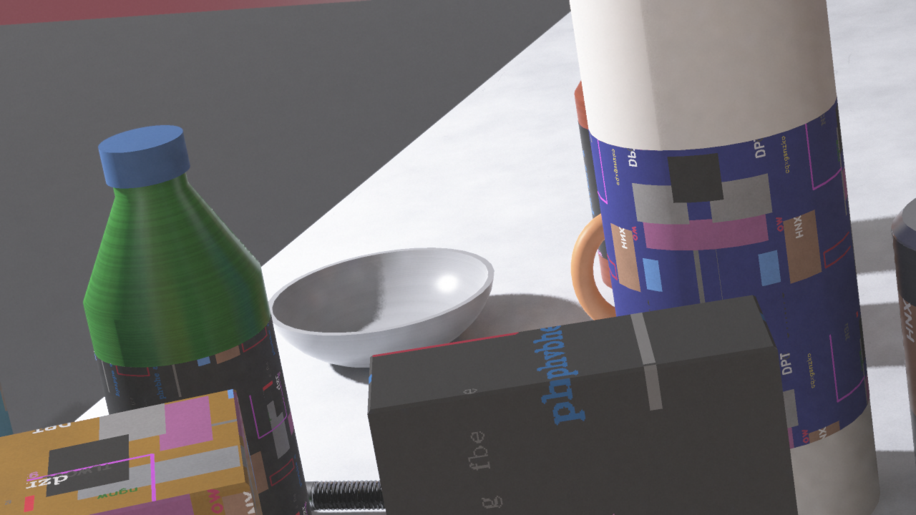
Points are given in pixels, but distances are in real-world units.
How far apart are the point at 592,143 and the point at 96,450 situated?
284 millimetres

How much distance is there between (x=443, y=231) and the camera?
47.37 inches

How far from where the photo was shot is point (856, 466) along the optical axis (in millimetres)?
808

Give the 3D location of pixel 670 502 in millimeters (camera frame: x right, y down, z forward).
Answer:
(50, 58, 530)

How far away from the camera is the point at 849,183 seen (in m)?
1.169

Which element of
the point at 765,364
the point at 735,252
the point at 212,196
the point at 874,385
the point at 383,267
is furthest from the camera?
the point at 212,196

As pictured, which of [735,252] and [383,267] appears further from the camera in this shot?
[383,267]

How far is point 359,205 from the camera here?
1270 mm

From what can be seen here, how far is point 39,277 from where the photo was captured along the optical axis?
4.143 m

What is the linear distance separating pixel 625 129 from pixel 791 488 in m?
0.256

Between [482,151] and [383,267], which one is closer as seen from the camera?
[383,267]

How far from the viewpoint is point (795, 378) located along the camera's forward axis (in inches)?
30.81

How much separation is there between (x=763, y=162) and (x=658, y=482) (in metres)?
0.249

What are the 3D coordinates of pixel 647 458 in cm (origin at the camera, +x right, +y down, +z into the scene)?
(4.5, 4.7, 52.6)

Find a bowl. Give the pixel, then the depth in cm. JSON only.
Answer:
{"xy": [382, 303], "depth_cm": 108.8}

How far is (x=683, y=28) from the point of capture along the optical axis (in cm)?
73.9

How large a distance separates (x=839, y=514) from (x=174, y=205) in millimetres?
262

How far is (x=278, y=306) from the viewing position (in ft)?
3.467
